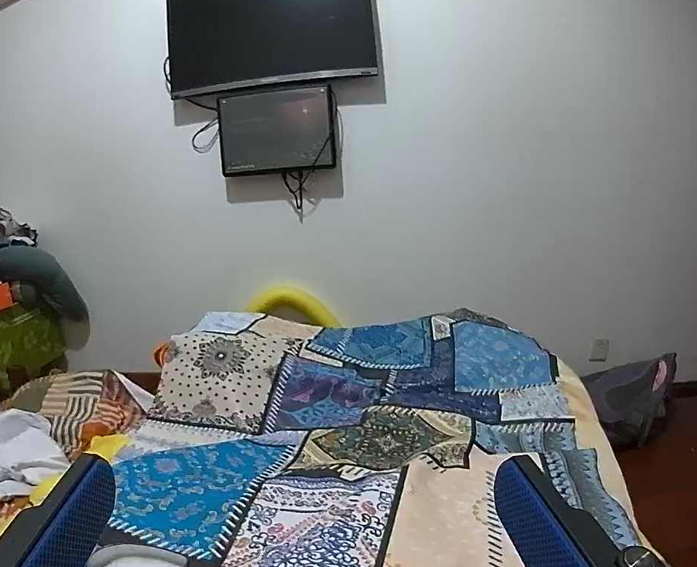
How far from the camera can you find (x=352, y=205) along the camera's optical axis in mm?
1610

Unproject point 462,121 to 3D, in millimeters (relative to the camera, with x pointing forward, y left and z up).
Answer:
(1521, -402, 567)

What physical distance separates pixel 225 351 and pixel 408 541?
556 mm

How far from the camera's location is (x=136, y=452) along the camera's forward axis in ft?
2.210

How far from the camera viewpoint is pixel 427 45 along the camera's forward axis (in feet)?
4.812

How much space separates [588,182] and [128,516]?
171.9 cm

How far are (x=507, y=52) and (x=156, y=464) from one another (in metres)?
1.639

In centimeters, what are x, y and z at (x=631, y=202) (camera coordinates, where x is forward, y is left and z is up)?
(154.0, -110.1, 33.9)

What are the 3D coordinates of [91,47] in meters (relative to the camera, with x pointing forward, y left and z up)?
(1.503, 1.005, 1.001)

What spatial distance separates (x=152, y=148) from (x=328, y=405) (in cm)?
127.8

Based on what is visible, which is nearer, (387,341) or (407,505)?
(407,505)

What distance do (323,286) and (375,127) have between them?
596mm

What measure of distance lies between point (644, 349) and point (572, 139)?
2.980 feet

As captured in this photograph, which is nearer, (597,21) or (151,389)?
(151,389)

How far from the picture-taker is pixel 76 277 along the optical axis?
1.705m

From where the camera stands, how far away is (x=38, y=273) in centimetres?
148.3

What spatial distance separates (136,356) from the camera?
1.774 m

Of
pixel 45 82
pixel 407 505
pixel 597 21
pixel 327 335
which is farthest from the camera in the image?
pixel 45 82

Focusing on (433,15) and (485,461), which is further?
(433,15)

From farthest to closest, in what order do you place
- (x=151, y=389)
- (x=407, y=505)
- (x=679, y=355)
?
(x=679, y=355) > (x=151, y=389) > (x=407, y=505)

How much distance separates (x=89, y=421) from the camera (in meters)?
1.006

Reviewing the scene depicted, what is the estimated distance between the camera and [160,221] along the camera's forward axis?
64.86 inches

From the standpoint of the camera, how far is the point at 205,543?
39.6 cm
